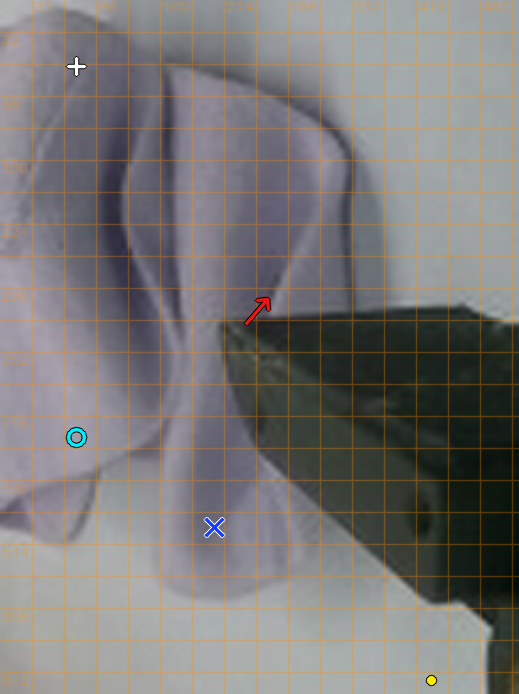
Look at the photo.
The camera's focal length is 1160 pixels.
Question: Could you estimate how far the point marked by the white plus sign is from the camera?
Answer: 7.6 in

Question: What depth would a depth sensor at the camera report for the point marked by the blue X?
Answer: 7.8 in

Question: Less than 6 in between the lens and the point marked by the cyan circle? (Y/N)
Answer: N

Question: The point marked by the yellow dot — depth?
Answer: 7.7 in

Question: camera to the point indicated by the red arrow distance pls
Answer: 7.6 in

